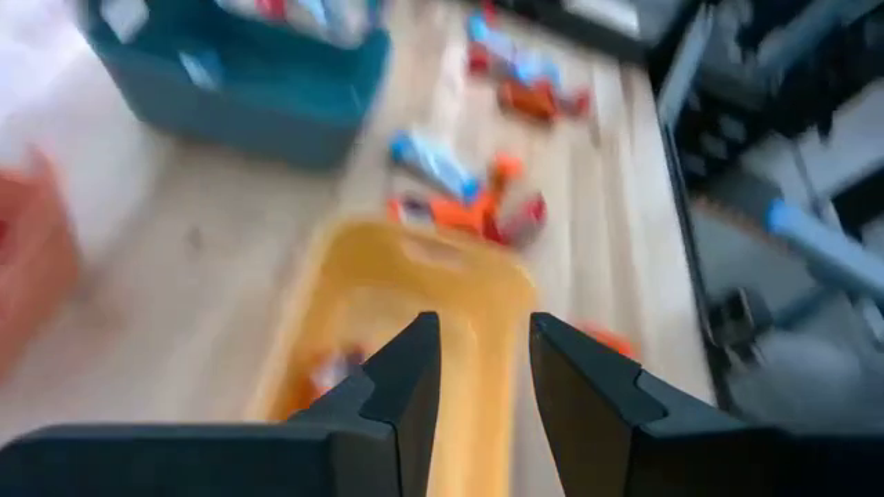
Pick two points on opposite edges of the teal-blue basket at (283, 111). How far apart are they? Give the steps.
Physical size ~ 20.6 cm
Opposite edges: (99, 56), (370, 102)
Apparent size = sqrt((370 - 99)**2 + (102 - 56)**2) = 275 px
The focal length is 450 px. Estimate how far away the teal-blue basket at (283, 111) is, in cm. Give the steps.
Distance from the camera = focal length * physical size / apparent size = 450 * 20.6 / 275 = 33.7 cm
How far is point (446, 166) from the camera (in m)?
0.417
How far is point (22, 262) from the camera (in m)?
0.220
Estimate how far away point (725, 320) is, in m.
0.401
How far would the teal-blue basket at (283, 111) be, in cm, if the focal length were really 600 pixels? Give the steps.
Distance from the camera = focal length * physical size / apparent size = 600 * 20.6 / 275 = 44.9 cm
